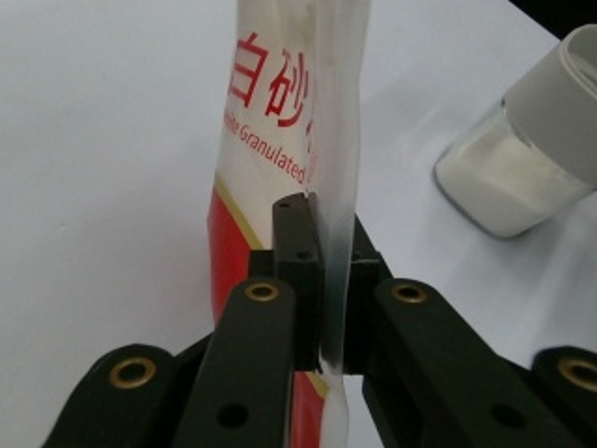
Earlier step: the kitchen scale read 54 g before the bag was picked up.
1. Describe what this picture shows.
A black gripper is holding a white and red bag of granulated sugar above a white surface, with a clear jar of white contents off to the right.
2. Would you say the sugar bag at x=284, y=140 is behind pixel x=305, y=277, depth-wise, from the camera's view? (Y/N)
Y.
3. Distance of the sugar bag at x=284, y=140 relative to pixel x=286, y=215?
3.1 centimetres.
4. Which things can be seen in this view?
A black gripper, a white and red bag, and a clear jar with a pale lid on a white surface are in view.
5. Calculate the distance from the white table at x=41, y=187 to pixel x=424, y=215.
22.0 centimetres.
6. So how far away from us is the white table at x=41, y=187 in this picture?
18.5 centimetres.
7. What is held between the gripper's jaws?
A white and red bag with red printing on it is between the gripper's jaws.
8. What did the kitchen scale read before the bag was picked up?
54 g
